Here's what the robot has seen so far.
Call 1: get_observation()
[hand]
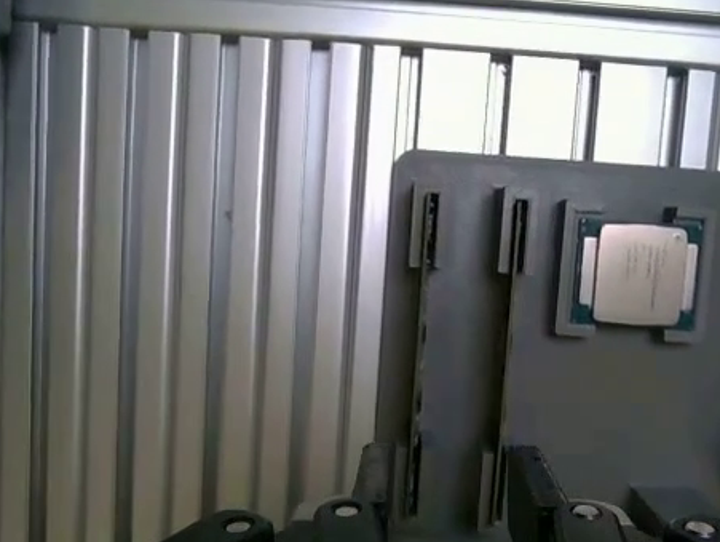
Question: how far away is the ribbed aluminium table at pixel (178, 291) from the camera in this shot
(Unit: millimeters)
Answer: 289 millimetres

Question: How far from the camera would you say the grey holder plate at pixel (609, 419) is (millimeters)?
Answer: 273 millimetres

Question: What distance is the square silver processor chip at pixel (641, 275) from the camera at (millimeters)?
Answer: 256 millimetres

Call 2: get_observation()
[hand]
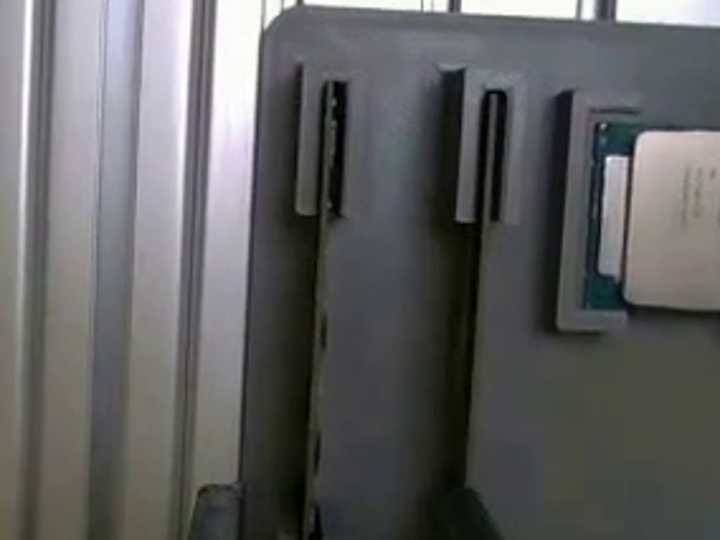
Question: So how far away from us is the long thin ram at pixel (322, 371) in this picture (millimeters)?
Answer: 251 millimetres

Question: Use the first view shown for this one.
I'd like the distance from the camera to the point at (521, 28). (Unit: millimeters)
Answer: 275 millimetres

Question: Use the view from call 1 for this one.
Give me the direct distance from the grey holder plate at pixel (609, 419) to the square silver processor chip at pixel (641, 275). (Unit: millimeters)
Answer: 67 millimetres

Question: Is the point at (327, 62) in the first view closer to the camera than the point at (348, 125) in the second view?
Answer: no

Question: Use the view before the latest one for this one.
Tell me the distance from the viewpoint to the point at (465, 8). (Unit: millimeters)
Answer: 278 millimetres

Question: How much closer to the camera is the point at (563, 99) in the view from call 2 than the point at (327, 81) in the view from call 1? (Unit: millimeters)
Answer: 37 millimetres

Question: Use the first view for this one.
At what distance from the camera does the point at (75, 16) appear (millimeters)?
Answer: 284 millimetres

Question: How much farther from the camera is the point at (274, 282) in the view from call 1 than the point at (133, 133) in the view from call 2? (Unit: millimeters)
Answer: 38 millimetres

